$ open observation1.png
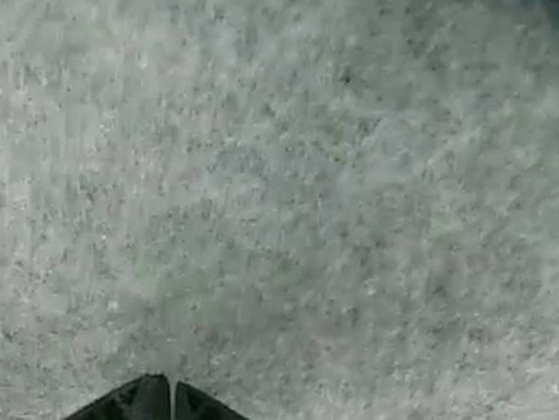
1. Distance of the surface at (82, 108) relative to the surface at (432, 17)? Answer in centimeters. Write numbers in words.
eight centimetres
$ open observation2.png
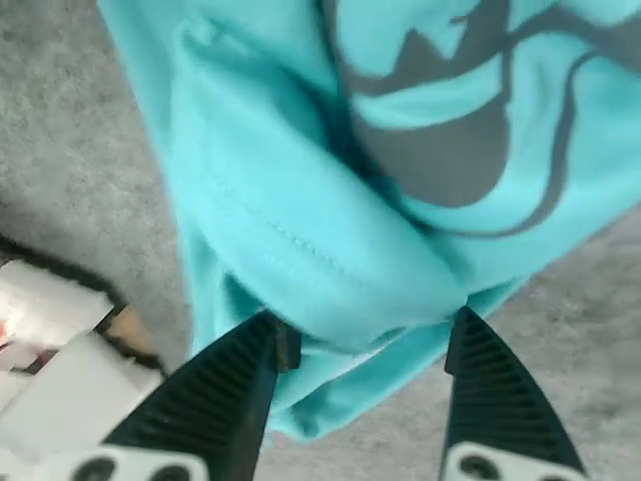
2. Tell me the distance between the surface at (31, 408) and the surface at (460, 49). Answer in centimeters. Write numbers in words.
twenty-four centimetres
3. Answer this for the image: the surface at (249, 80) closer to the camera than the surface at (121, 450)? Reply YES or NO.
NO
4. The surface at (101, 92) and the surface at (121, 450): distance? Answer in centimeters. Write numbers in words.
twelve centimetres
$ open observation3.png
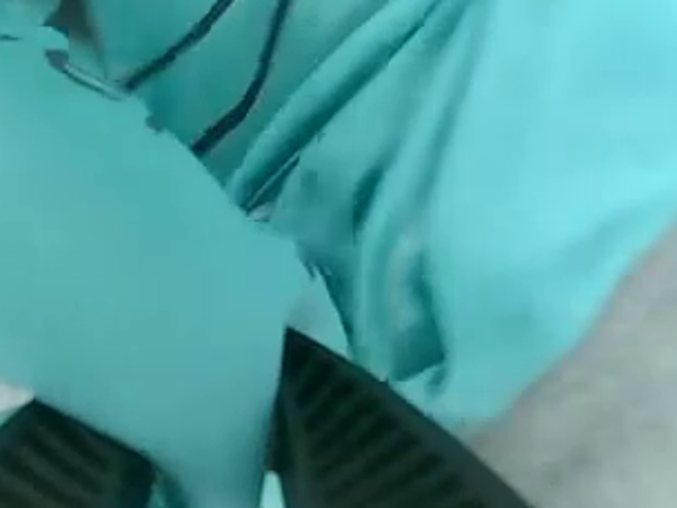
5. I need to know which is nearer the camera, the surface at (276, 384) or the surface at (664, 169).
the surface at (276, 384)
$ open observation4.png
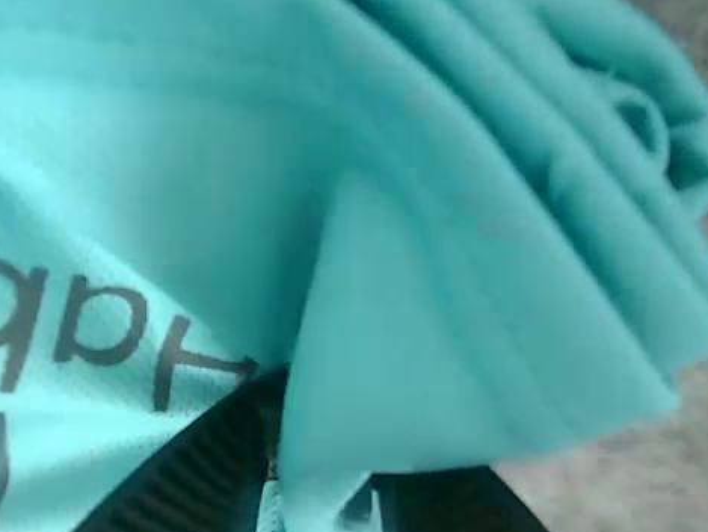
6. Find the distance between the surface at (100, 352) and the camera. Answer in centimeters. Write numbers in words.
thirteen centimetres
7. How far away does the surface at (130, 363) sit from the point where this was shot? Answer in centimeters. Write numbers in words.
thirteen centimetres
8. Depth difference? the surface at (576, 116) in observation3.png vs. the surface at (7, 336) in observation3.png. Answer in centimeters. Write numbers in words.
six centimetres
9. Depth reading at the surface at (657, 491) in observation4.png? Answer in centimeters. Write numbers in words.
fifteen centimetres
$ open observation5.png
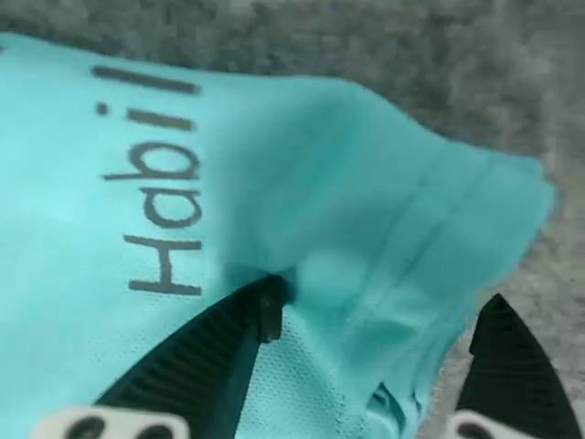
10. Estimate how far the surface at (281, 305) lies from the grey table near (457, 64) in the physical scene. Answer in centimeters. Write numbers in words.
eight centimetres
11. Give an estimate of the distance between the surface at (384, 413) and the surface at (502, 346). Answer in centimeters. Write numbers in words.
five centimetres
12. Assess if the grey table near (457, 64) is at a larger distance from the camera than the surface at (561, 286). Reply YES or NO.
NO
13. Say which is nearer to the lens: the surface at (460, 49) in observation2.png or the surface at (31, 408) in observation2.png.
the surface at (460, 49) in observation2.png
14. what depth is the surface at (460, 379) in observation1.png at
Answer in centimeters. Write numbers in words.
twenty-two centimetres
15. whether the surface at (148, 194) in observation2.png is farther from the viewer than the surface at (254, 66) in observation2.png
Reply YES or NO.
YES
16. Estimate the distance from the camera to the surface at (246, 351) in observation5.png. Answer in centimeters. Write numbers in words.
eleven centimetres
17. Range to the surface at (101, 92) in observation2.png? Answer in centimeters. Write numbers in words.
fifteen centimetres
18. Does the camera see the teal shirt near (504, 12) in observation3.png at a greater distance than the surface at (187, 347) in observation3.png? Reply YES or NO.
YES
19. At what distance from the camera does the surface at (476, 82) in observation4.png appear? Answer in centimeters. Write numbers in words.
ten centimetres
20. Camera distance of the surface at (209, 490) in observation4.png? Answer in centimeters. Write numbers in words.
ten centimetres
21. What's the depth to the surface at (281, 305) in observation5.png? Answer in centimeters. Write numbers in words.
twelve centimetres
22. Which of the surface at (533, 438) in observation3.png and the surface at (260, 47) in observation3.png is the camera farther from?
the surface at (533, 438) in observation3.png
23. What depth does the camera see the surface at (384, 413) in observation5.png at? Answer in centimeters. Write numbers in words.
thirteen centimetres
